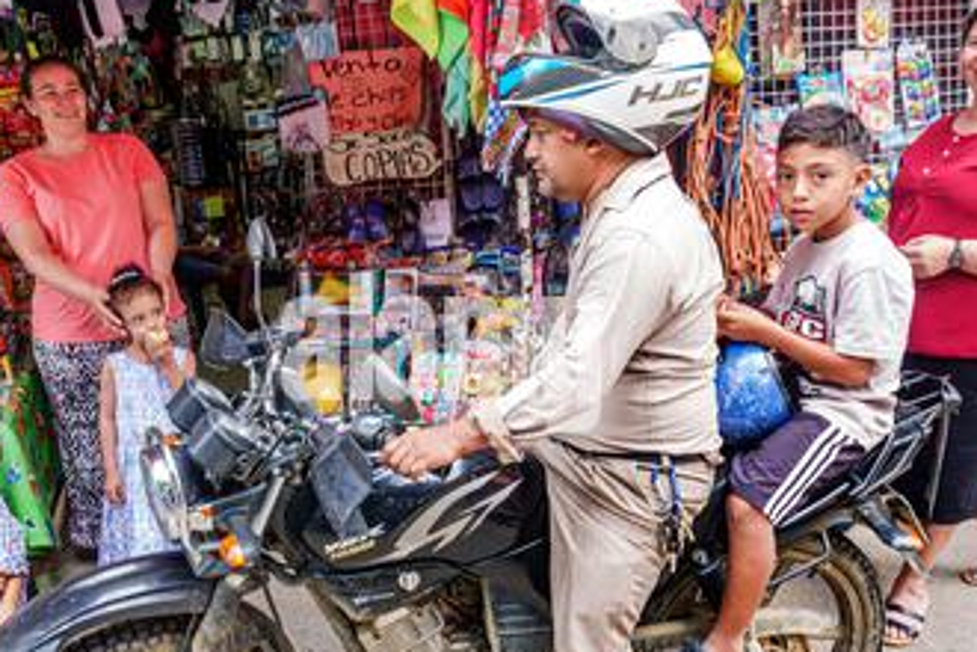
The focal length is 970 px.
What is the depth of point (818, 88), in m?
4.328
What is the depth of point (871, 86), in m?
4.352
